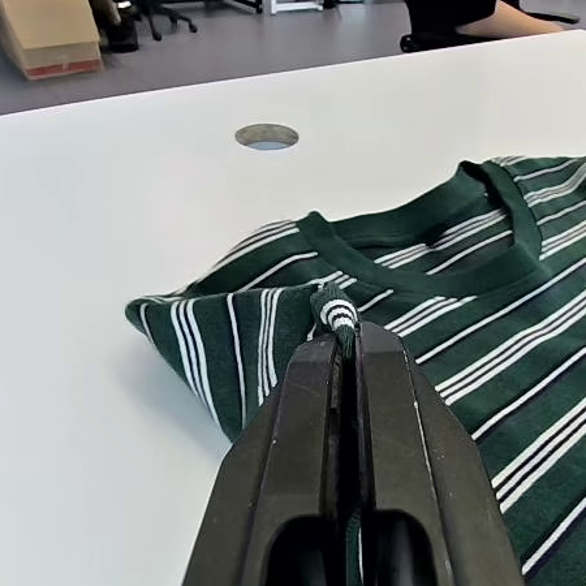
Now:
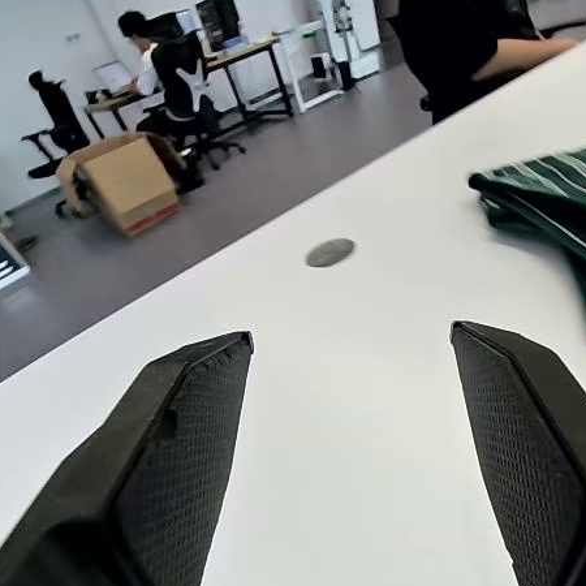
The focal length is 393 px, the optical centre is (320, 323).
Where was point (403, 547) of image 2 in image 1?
hidden
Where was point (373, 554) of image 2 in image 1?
hidden
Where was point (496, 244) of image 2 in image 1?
hidden
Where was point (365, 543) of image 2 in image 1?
hidden
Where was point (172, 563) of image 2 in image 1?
on the gripper
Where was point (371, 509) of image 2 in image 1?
hidden
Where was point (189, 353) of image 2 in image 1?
on the gripper
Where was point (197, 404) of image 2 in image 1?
on the gripper
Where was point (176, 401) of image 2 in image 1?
on the gripper
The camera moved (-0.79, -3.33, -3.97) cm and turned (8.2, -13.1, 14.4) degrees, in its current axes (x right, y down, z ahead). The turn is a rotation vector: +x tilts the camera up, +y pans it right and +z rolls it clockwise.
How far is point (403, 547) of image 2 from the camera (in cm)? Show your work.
Match in image 1: hidden, so can't triangulate
Estimated depth ≈ 19.0 cm
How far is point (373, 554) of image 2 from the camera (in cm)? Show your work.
Match in image 1: hidden, so can't triangulate
Estimated depth ≈ 19.1 cm
